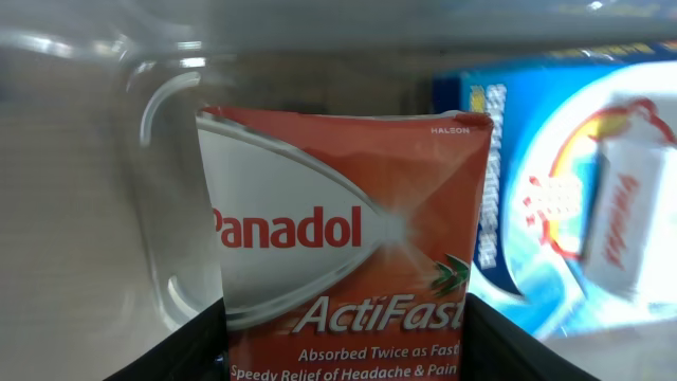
- Is the spot at pixel 164,85 in excess of 30 centimeters from the lens?
- no
- Identify the one closer to the camera: the spot at pixel 130,76 or the spot at pixel 174,297. Reply in plain English.
- Of the spot at pixel 130,76 and the spot at pixel 174,297, the camera is closer to the spot at pixel 130,76.
- does the camera sit more than 6.6 centimeters from the spot at pixel 199,54
- yes
- How long would a straight line from the spot at pixel 130,76 to the spot at pixel 69,307 be? Round it. Reply in plain English.
- The real-world distance between the spot at pixel 130,76 and the spot at pixel 69,307 is approximately 10 centimeters.
- Estimate depth: the spot at pixel 163,46. Round it. Reply in plain English.
- The spot at pixel 163,46 lies at roughly 12 centimeters from the camera.
- Let me check the distance from the spot at pixel 174,297 to the spot at pixel 164,85. Round it. Reply in plain English.
- distance from the spot at pixel 174,297 to the spot at pixel 164,85 is roughly 9 centimeters
- Assess if the spot at pixel 234,274 is at a larger distance from the camera than the spot at pixel 69,307.
- no
